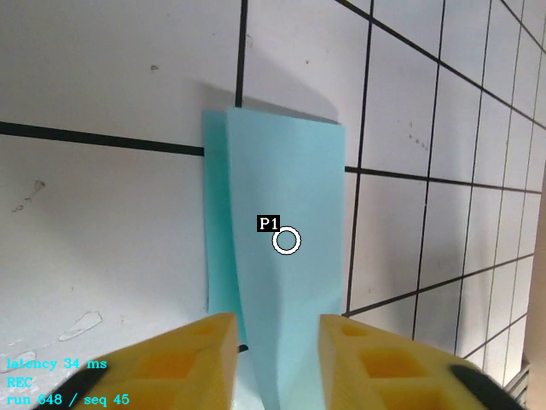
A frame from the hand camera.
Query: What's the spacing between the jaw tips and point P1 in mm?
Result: Point P1 is located 98 millimeters from the end effector's fingertips.
